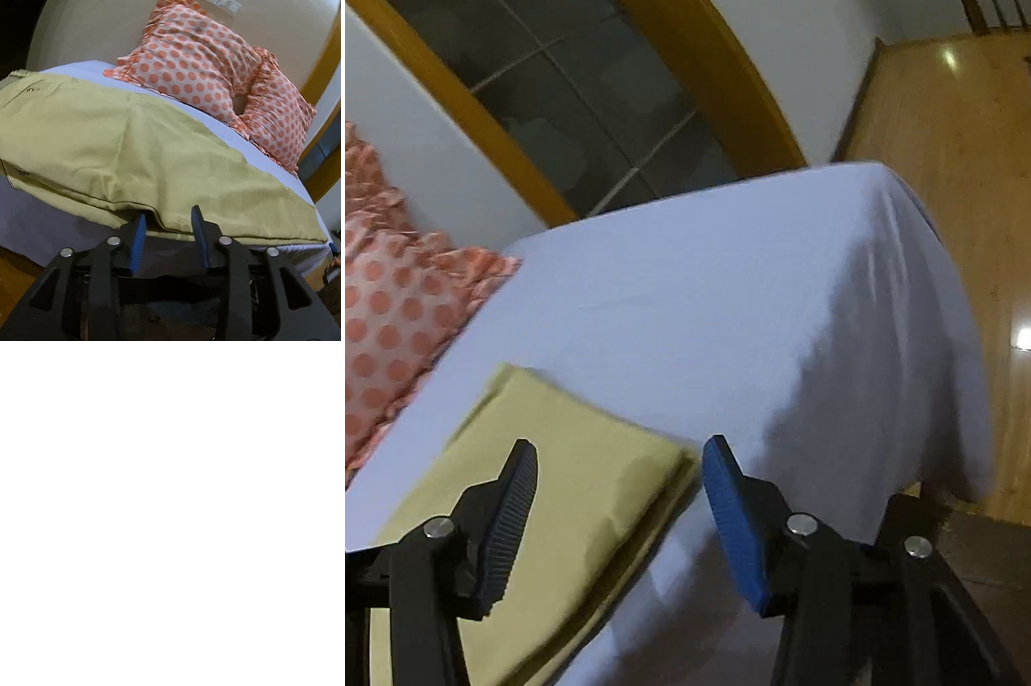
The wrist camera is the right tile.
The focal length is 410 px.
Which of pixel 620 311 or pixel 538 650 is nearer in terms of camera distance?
pixel 538 650

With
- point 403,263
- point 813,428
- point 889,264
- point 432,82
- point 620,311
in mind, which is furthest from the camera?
point 432,82

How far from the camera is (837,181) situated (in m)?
0.214

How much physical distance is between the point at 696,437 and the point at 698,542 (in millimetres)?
40

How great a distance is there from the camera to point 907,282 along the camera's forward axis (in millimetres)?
204

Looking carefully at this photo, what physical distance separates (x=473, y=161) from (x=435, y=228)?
0.461ft

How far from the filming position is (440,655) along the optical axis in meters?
0.038

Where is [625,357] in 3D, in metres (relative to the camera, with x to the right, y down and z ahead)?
(-0.032, 0.007, 0.207)

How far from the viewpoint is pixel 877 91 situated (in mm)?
2077

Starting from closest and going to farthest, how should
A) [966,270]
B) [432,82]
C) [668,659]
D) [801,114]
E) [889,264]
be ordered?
[668,659] < [889,264] < [432,82] < [966,270] < [801,114]

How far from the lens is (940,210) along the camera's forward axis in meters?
1.163

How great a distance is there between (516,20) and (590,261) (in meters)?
1.115

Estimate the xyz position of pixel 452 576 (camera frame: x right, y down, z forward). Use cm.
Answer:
(-4.3, 4.5, 5.9)

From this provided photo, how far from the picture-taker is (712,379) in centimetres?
16.5

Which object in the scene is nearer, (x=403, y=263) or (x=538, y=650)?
(x=538, y=650)

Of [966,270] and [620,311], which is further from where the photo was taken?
[966,270]

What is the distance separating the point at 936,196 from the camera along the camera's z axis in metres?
1.217

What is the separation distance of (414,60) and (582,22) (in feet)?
2.626

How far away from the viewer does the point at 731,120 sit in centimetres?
137.6

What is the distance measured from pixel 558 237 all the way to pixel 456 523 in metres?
0.429

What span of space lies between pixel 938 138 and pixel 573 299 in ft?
6.235

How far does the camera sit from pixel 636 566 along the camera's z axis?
0.394 feet

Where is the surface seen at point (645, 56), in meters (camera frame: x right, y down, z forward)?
(-0.109, -1.031, 1.212)
